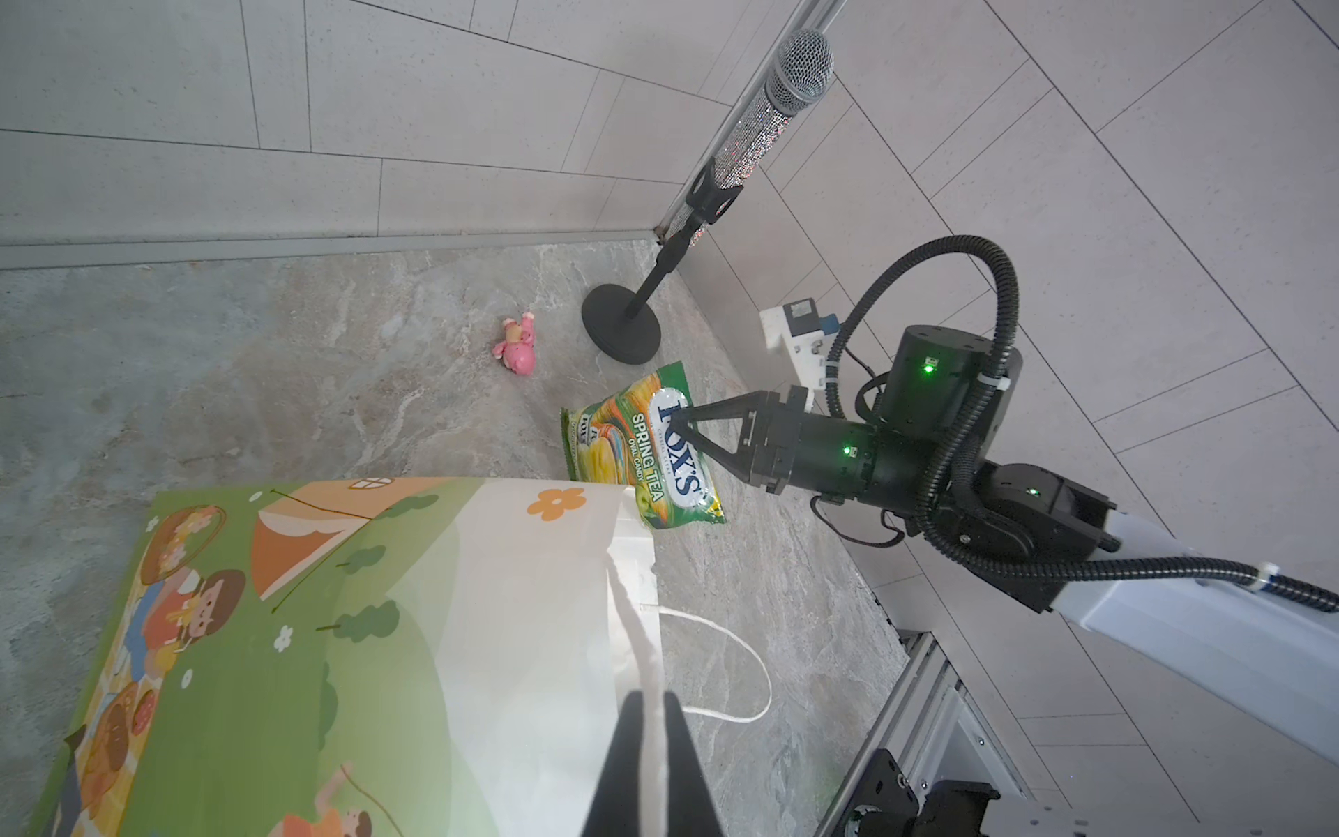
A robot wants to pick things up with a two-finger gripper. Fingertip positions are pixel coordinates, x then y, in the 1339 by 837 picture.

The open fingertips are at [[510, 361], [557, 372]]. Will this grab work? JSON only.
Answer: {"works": false, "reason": "finger_hits_object"}

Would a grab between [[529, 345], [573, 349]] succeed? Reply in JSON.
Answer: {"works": false, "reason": "finger_hits_object"}

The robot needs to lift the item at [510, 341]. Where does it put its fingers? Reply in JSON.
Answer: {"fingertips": [[476, 348], [545, 359]]}

